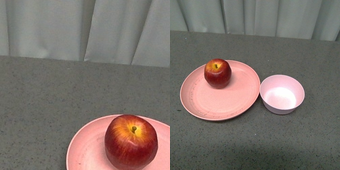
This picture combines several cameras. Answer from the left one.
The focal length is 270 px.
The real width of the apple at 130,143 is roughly 0.077 m.
